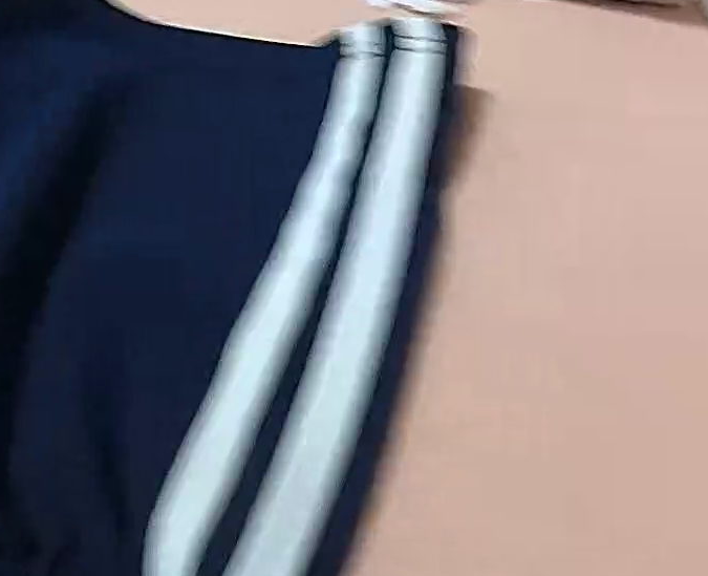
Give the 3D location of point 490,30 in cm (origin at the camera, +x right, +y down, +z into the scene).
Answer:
(6.0, -11.1, 25.6)

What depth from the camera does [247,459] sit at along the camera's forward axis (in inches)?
5.03

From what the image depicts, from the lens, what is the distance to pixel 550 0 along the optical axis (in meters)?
0.27

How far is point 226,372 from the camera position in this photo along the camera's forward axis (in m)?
0.14

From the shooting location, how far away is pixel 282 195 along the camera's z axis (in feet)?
0.55

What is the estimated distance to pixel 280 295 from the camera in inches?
5.87

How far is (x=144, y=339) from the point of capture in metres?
0.14

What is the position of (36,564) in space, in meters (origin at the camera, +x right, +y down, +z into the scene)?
(-0.065, 0.055, 0.111)

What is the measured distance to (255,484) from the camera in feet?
0.41

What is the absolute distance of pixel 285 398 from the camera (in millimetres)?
135

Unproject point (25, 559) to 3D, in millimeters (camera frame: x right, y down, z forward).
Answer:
(-68, 54, 112)

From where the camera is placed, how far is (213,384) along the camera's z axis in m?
0.14
